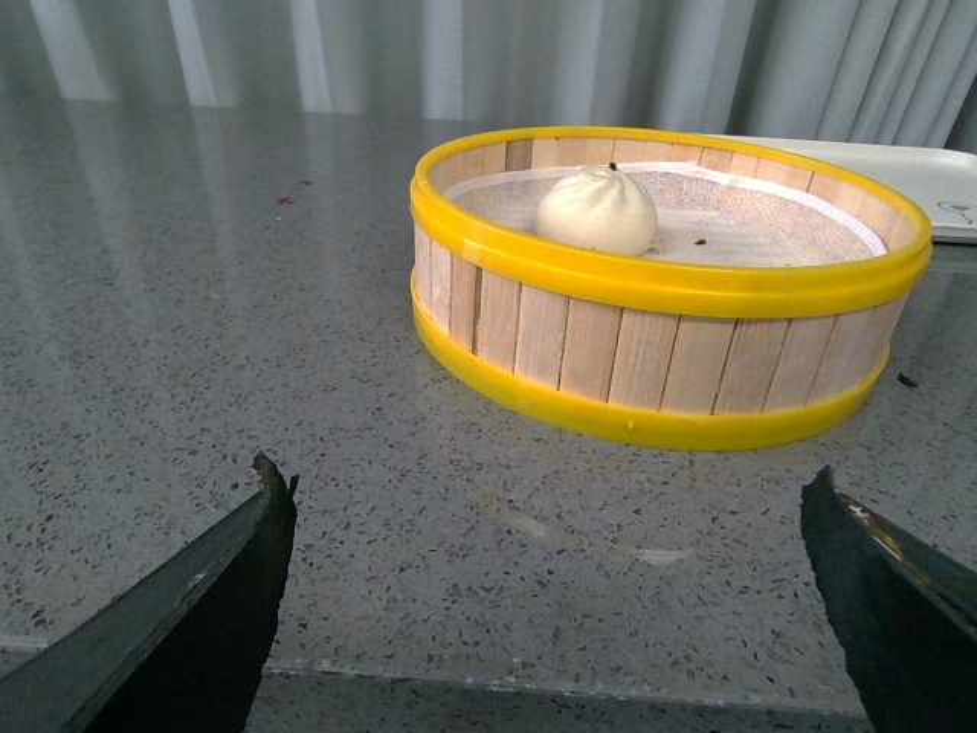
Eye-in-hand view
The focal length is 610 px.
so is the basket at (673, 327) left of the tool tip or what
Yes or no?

no

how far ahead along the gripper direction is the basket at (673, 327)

96 mm

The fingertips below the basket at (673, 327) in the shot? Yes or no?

yes

